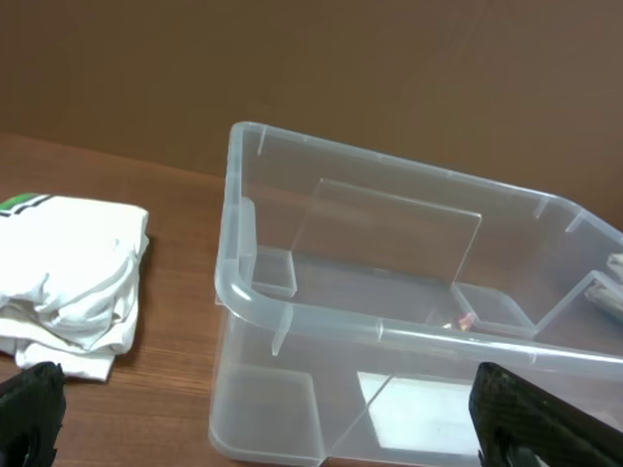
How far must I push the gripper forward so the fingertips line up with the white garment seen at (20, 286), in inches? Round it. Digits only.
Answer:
6
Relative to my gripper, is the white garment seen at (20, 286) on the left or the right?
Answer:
left
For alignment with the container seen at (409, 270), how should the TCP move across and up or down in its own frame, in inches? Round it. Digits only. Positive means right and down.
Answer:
[6, 7]
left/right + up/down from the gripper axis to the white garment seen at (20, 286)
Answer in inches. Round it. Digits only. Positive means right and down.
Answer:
[-6, 3]
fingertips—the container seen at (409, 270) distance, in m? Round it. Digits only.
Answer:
0.44
